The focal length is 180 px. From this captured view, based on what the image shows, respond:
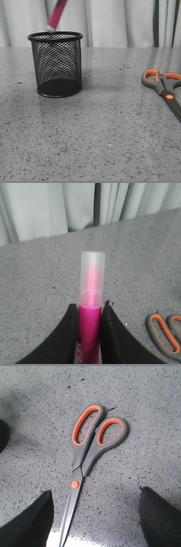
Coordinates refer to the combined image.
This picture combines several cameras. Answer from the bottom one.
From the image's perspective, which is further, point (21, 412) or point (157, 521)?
point (21, 412)

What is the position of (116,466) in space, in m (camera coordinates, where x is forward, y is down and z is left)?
(0.245, 0.013, -0.034)

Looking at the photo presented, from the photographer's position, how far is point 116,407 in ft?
0.91

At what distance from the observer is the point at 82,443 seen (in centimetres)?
26.0

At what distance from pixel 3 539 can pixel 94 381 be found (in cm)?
28.6

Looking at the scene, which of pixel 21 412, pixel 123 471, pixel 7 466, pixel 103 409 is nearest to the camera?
pixel 123 471

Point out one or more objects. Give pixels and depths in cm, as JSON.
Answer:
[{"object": "scissors", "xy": [84, 464], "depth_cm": 25.0}]

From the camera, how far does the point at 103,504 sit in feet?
0.77

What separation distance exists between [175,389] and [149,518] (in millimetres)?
222

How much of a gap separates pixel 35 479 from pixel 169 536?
0.758 ft

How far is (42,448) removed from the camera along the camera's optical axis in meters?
0.29

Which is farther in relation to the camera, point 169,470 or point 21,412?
point 21,412

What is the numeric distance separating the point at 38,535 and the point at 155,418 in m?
0.22

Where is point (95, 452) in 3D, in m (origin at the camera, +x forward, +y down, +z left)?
(0.249, -0.005, -0.007)

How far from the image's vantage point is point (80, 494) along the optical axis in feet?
0.81

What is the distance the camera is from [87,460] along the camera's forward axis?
0.818 ft

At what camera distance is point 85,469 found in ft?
0.81

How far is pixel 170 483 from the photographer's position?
21.7 cm
